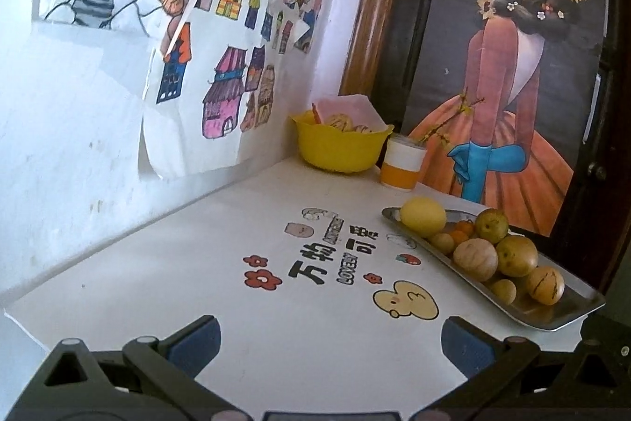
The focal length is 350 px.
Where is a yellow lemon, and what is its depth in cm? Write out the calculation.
Position in the image: (423, 217)
Edge pixels: (404, 203), (443, 229)
Span in the image = sqrt((443 - 404)**2 + (229 - 203)**2) = 47 px
Actual span ~ 6.2 cm
Distance = focal length * actual span / span in the image = 350 * 6.2 / 47 = 46.2 cm
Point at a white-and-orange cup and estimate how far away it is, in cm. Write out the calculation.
Position in the image: (403, 165)
Edge pixels: (383, 157), (420, 167)
Span in the image = sqrt((420 - 383)**2 + (167 - 157)**2) = 38 px
Actual span ~ 7.7 cm
Distance = focal length * actual span / span in the image = 350 * 7.7 / 38 = 70.9 cm
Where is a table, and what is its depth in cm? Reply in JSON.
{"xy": [188, 275], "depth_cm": 25.0}
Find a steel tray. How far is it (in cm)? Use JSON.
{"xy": [557, 316], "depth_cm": 29.5}
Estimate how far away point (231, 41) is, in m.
0.33
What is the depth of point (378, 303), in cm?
28.2
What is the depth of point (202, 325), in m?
0.11
